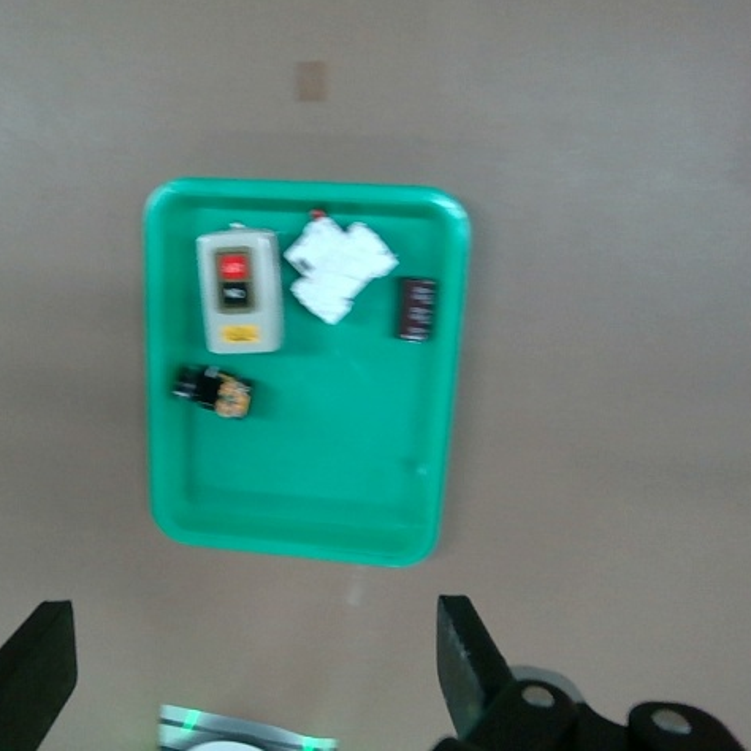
- Along the approach axis only, how far from the fingertips to the green tray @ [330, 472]?
- 40.5 centimeters.
- How far is the green tray laterally from where the fingertips are?
- I'd say 4.0 centimeters right.
